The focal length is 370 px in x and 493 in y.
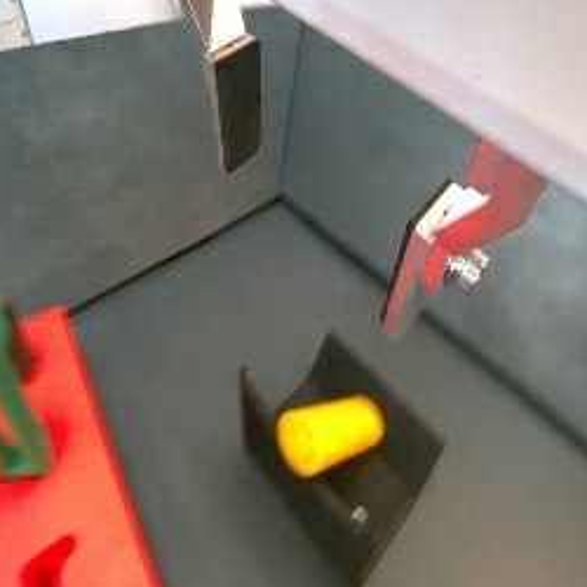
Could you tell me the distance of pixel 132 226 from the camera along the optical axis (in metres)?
0.416

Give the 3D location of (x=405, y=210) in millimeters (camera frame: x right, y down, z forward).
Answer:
(131, -74, 437)

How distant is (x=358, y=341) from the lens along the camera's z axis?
0.385 m

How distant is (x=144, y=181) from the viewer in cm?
42.6

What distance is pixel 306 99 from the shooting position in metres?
0.536

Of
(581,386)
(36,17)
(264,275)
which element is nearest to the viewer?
(581,386)

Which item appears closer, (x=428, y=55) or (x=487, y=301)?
(x=428, y=55)

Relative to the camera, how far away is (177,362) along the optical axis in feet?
1.166

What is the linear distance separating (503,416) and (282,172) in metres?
0.359

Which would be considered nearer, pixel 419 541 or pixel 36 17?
pixel 419 541

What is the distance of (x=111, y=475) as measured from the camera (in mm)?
234

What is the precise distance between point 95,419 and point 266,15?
0.476 metres

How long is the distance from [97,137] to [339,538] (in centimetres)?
38.8

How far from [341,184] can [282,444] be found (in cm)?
31.5

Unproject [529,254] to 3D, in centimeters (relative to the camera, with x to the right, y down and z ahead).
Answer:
(23.4, -2.9, 36.7)

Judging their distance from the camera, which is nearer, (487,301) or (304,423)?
(304,423)

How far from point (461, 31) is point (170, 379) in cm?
32.9

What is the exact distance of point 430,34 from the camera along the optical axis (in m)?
0.068

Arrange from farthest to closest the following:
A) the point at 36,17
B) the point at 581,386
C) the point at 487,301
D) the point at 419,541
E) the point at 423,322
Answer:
the point at 36,17 → the point at 423,322 → the point at 487,301 → the point at 581,386 → the point at 419,541

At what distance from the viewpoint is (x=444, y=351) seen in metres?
0.386

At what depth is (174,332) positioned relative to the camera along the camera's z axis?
37.8 cm

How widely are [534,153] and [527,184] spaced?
0.025 meters

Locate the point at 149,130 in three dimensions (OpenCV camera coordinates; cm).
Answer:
(-17.2, -14.6, 43.3)
